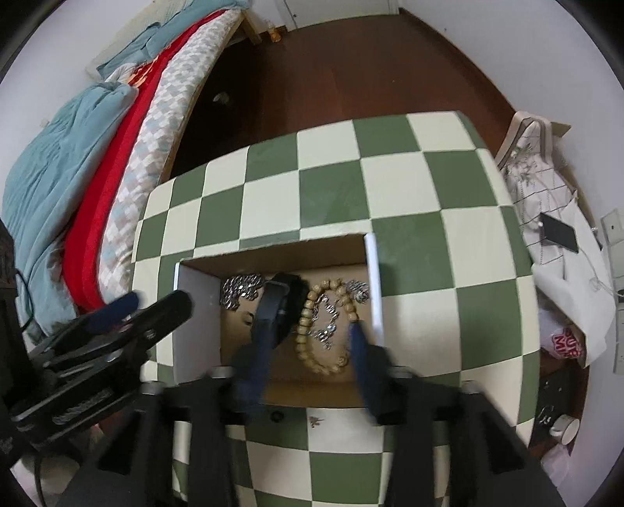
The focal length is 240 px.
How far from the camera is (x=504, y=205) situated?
0.638ft

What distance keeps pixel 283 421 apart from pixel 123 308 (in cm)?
18.8

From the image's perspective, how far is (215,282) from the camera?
0.254 m

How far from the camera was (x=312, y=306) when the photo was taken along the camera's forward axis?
0.225 m

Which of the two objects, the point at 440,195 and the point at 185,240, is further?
the point at 185,240

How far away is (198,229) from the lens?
0.301 metres

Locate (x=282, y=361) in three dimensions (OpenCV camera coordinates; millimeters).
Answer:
(-28, 96, 227)

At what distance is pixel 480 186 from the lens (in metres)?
0.208

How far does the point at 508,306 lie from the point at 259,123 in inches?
44.36

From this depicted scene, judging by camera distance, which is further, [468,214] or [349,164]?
[349,164]

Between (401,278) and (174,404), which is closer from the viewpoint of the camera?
(174,404)

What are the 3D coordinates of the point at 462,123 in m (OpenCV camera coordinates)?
(0.201, -0.188, 0.230)

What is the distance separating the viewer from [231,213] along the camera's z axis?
289 mm

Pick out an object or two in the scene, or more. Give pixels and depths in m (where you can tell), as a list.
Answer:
- dark ring [276, 415]
- black watch [281, 308]: 0.194 m
- phone [558, 234]
- small silver charm [314, 420]: 0.203 m
- silver chain [240, 291]
- open white cardboard box [195, 312]

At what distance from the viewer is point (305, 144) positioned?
284 mm

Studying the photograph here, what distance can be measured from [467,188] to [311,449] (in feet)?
1.060

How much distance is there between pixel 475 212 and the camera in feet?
0.669

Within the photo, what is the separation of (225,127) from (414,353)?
1.244 meters
